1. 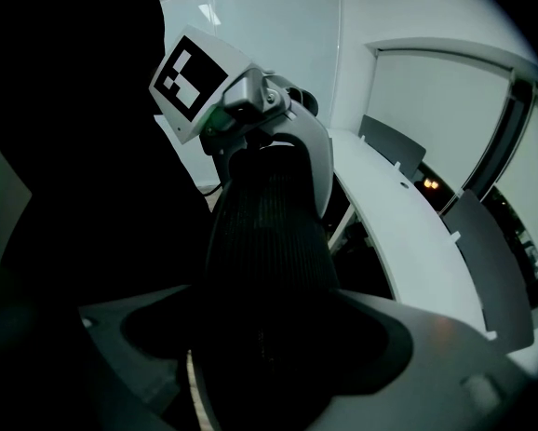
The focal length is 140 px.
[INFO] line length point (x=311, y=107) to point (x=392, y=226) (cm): 68.7
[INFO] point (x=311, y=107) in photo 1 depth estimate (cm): 59.6
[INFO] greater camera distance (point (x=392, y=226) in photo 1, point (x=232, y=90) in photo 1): point (x=392, y=226) in photo 1
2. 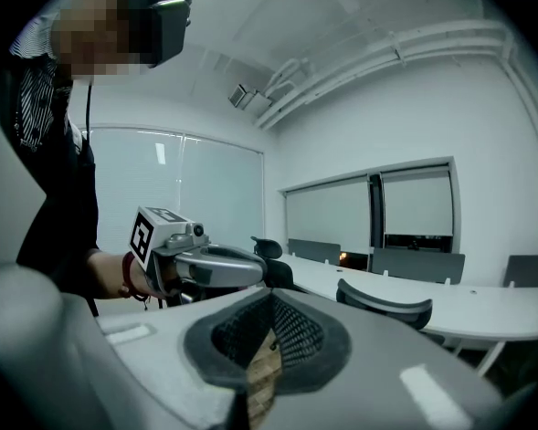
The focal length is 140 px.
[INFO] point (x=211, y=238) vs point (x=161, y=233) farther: point (x=211, y=238)
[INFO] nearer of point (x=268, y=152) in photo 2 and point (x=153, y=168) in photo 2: point (x=153, y=168) in photo 2
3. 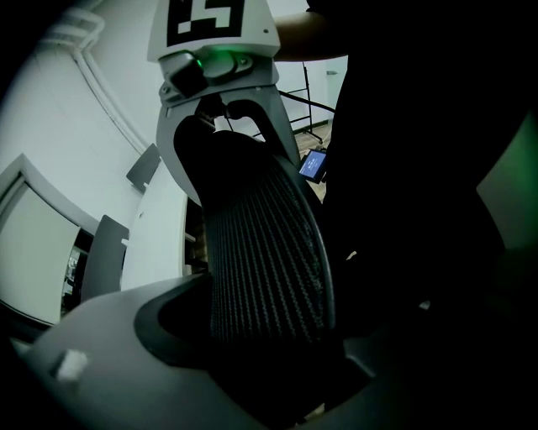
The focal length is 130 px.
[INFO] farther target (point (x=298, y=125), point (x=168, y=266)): point (x=298, y=125)
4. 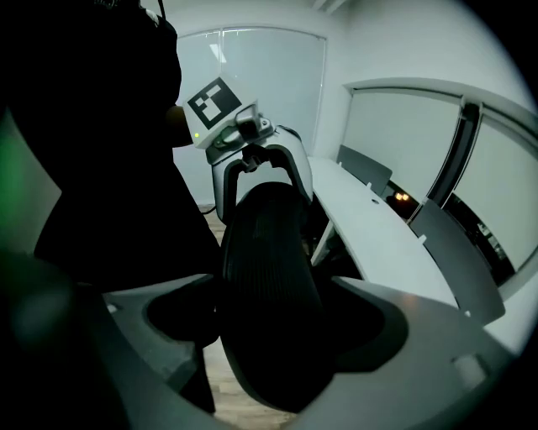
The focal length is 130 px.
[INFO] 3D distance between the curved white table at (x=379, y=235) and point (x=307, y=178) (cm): 73.9
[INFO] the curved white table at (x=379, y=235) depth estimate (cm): 59.4
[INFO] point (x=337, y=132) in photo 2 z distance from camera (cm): 142.2
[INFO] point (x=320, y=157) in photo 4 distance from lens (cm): 163.4
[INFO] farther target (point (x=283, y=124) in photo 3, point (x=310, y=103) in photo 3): point (x=310, y=103) in photo 3
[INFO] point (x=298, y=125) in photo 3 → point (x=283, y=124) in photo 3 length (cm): 246.4
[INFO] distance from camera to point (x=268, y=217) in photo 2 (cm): 212.5
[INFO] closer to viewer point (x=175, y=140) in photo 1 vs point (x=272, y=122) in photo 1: point (x=272, y=122) in photo 1
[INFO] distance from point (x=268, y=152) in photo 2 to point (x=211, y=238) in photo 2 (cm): 160.5
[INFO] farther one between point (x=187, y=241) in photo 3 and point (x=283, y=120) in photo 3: point (x=187, y=241) in photo 3
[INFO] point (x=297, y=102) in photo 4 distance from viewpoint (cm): 119.2
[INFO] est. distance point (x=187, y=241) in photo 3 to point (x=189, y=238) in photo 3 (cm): 6.8
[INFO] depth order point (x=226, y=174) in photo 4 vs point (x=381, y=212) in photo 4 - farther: point (x=381, y=212) in photo 4
